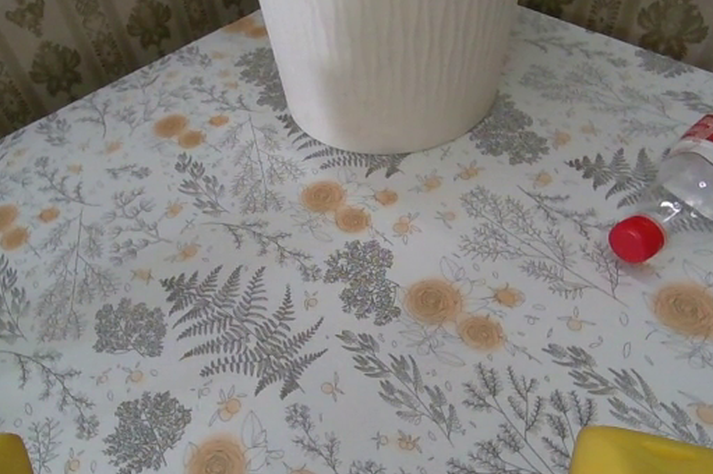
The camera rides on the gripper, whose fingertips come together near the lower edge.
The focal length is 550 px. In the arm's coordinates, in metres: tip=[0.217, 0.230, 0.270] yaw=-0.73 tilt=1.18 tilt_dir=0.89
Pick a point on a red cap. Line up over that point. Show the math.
Red cap: pixel (635, 237)
Going straight down, the gripper lands: below the image
Error right in the image ≈ 0.212 m
Error up in the image ≈ 0.219 m
Image right, in the arm's axes = (cos(yaw), sin(yaw)) = (cos(-0.73), sin(-0.73)) = (0.745, -0.667)
Image up, in the arm's axes = (-sin(yaw), cos(yaw)) = (0.667, 0.745)
Move = error right × image right + error up × image up = 0.212 × (0.745, -0.667) + 0.219 × (0.667, 0.745) = (0.304, 0.022) m
Target = tip + move = (0.217, 0.230) + (0.304, 0.022) = (0.521, 0.252) m
Length of the move = √(0.304² + 0.022²) = 0.305 m
Lined up before the move (within 0.02 m)? 0.305 ≥ 0.02, so no
